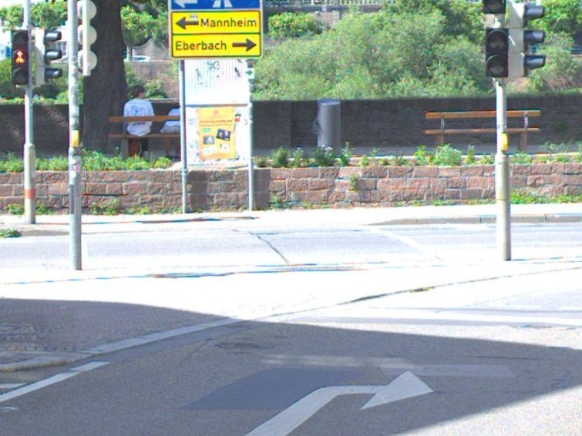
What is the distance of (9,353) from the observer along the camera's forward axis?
19175 millimetres

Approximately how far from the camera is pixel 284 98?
51.2 metres

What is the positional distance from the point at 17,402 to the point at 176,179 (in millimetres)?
26314

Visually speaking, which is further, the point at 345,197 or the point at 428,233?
the point at 345,197

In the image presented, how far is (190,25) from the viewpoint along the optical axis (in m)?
42.3

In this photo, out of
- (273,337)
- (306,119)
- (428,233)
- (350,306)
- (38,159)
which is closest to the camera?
(273,337)

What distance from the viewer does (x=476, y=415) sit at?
628 inches

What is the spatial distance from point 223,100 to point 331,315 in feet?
65.7

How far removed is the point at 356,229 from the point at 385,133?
16317 mm

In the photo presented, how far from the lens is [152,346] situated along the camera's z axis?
2042cm

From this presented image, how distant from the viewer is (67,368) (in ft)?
60.5

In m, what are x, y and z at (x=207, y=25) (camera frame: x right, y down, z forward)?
(-1.34, -3.08, 42.55)

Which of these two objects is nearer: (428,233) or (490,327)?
(490,327)

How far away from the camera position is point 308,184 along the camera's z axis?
42.9 metres

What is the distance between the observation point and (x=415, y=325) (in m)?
22.5

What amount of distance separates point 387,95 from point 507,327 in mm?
30502

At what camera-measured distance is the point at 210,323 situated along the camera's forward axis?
22.4 meters

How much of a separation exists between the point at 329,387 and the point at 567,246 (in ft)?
51.0

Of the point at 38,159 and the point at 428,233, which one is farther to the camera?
the point at 38,159

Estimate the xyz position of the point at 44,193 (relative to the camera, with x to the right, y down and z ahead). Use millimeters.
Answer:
(-3954, -386, 42529)

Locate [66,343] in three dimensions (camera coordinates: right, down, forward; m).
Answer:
(-1.69, 0.94, 19.91)

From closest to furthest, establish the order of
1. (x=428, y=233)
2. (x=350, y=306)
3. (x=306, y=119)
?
(x=350, y=306), (x=428, y=233), (x=306, y=119)

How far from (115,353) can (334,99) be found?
108 ft
